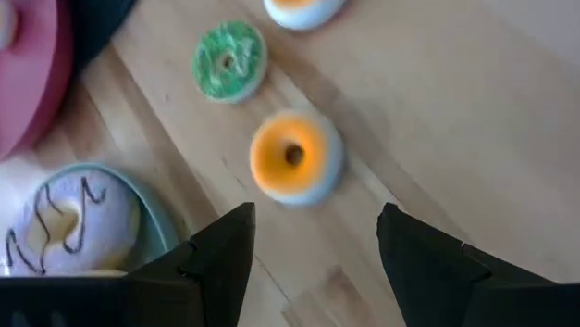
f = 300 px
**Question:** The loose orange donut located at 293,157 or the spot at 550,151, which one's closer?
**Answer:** The spot at 550,151.

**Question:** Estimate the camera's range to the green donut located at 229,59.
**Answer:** 17.4 centimetres.

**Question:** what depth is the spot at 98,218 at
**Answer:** 18.3 centimetres.

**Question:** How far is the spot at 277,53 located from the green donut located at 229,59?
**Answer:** 2.8 centimetres.

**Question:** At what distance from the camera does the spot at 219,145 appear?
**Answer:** 19.0 centimetres.

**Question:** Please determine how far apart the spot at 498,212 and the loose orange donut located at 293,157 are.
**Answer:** 9.6 centimetres.

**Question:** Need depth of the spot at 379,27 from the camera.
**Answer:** 15.3 centimetres.

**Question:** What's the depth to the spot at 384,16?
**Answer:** 15.3 centimetres.

